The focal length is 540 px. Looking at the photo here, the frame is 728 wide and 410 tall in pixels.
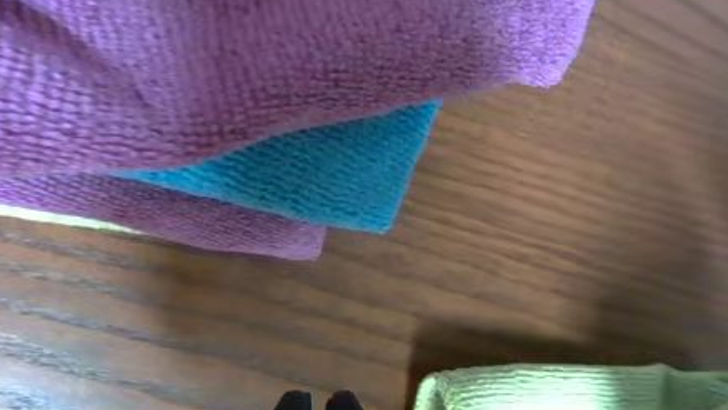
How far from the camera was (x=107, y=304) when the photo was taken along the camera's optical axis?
0.517 feet

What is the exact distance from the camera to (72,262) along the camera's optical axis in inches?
6.08

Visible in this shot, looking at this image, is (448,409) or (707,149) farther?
(707,149)

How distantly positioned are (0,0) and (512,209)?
18.9 cm

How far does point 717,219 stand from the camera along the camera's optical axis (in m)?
0.262

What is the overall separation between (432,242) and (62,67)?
0.157 metres

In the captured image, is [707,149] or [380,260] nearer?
[380,260]

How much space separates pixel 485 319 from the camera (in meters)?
0.210

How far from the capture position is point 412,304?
19.8 centimetres

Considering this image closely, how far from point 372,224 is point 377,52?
6.4 cm

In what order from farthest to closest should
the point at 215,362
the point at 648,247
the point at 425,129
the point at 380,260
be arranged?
the point at 648,247, the point at 380,260, the point at 215,362, the point at 425,129

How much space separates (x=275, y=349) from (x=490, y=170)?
10.6 cm

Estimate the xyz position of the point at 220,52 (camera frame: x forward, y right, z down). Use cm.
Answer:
(7.8, -2.1, -2.2)

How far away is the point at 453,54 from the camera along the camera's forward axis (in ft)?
0.336

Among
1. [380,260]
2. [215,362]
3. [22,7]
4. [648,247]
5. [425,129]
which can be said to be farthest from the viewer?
[648,247]

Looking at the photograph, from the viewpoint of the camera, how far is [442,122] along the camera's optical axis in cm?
20.8

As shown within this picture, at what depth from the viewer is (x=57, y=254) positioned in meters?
0.153

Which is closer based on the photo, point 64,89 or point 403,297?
point 64,89

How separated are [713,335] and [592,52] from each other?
0.140 m

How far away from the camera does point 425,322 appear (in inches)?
7.87

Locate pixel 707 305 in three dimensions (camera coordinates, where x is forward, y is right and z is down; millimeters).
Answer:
(257, 154, 46)

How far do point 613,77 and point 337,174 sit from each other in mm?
165

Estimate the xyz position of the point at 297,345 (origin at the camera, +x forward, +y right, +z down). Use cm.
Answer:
(18.0, -2.3, 4.8)
